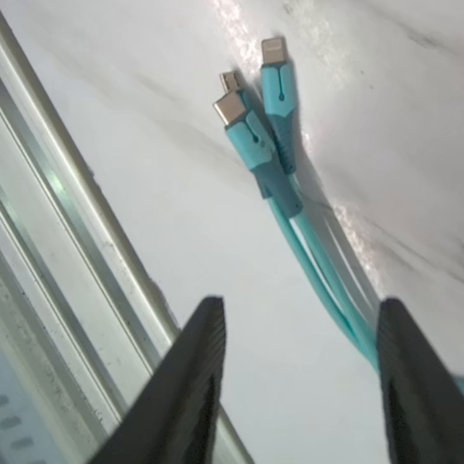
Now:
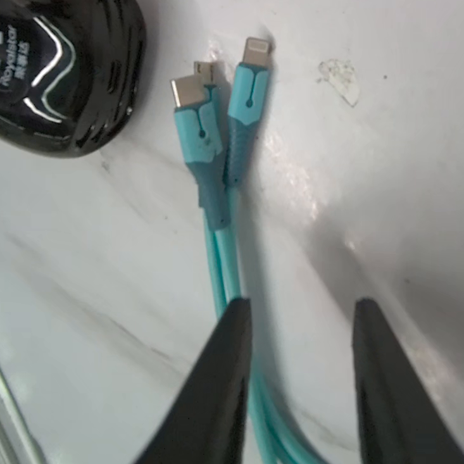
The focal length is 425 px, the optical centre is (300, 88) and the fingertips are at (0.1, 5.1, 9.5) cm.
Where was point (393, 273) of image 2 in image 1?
out of view
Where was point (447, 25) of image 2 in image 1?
out of view
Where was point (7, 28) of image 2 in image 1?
out of view
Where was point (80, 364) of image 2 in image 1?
[222, 215]
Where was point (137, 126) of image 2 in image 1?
out of view
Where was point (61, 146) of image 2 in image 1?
out of view
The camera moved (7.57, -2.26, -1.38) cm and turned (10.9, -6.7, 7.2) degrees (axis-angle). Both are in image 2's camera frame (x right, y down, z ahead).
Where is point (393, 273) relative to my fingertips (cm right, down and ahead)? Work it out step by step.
Match in image 1: out of view, so can't triangulate
Depth by eye: about 10.9 cm
Right of the camera: about 2.4 cm
Down from the camera: about 4.4 cm
From the fingertips = (right, down, depth) - fingertips = (2.4, 4.4, 10.9) - (0.1, 5.1, 9.5) = (2.3, -0.7, 1.4) cm
Between the fingers? no
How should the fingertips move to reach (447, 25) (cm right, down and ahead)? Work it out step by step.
Match in image 1: out of view, so can't triangulate
Depth by eye: about 9.9 cm
Right of the camera = (x - centre x) * depth / focal length = (447 - 300) * 9.9 / 425 = 3.4 cm
Down from the camera = (y - centre y) * depth / focal length = (25 - 88) * 9.9 / 425 = -1.5 cm
From the fingertips = (right, down, depth) - fingertips = (3.4, -1.5, 9.9) - (0.1, 5.1, 9.5) = (3.3, -6.6, 0.4) cm
Between the fingers? no
